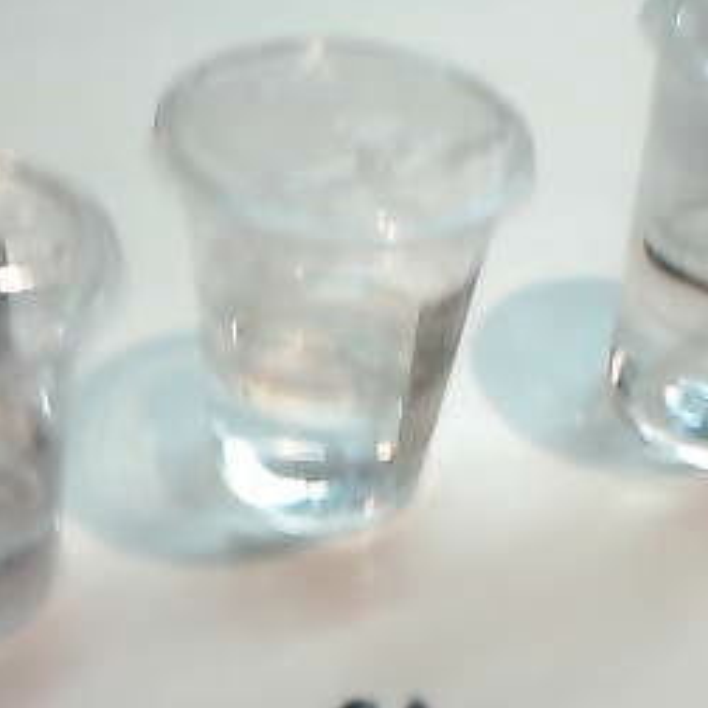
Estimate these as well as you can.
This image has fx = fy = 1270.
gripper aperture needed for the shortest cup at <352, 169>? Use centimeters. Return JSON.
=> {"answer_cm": 7.5}
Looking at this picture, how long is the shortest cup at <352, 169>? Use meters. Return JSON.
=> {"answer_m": 0.135}
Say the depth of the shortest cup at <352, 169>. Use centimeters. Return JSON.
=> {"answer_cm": 31.1}
